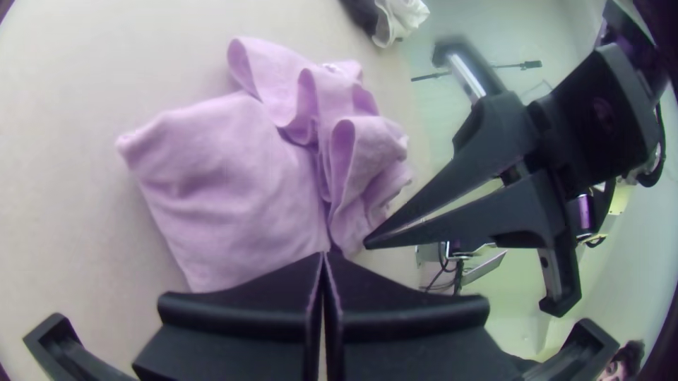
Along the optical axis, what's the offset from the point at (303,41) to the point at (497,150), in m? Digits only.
-0.120
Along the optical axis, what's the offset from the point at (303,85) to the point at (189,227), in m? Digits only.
-0.026
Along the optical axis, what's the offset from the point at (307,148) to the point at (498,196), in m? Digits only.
-0.041
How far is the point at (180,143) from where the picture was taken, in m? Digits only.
0.070
